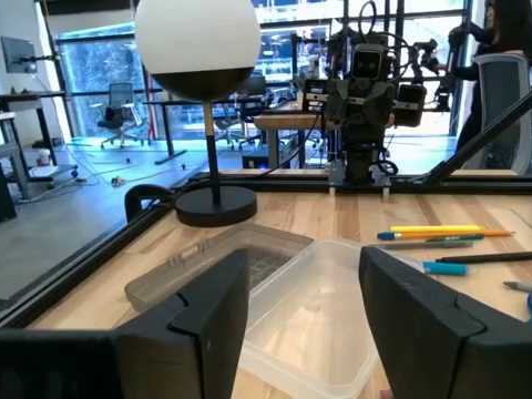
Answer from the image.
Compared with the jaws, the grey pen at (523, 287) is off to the right.
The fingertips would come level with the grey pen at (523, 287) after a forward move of 0.25 m.
